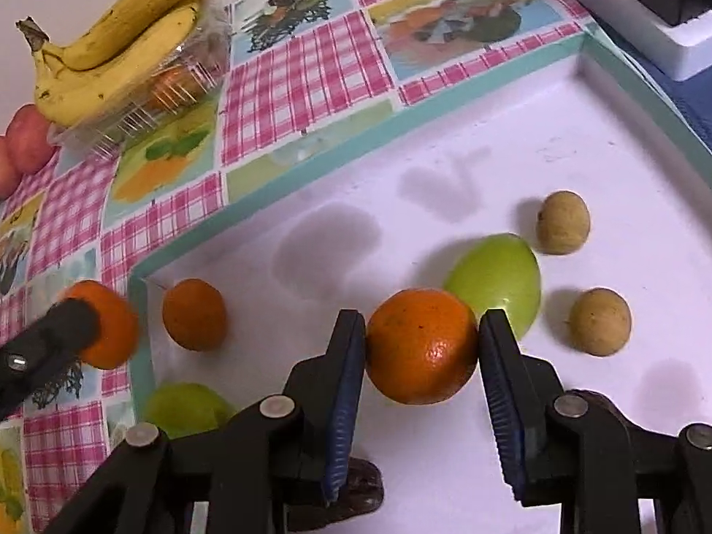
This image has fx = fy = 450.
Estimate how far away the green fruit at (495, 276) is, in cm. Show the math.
Real size ≈ 3.5 cm
Opposite edges: (469, 250), (535, 315)
Size in pixels = sqrt((535 - 469)^2 + (315 - 250)^2) = 93 px
Depth = focal length * real size / size in pixels = 450 * 3.5 / 93 = 16.9 cm
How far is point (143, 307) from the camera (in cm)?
22.3
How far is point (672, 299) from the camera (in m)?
0.170
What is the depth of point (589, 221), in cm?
18.4
